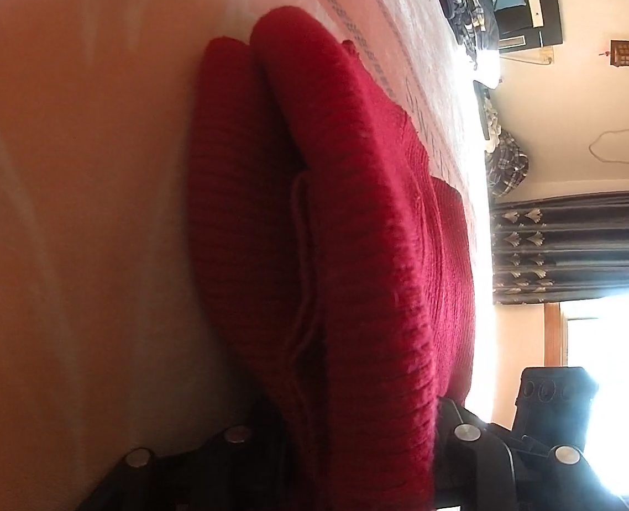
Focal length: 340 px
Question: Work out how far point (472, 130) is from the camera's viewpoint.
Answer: Close to 77.8 centimetres.

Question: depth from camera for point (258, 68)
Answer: The depth is 9.1 centimetres.

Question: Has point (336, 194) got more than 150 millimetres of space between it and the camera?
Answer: no

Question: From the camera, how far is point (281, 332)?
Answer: Approximately 8.2 centimetres.

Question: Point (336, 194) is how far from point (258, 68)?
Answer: Best guess: 5.2 centimetres.

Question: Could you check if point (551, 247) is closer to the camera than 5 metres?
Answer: yes

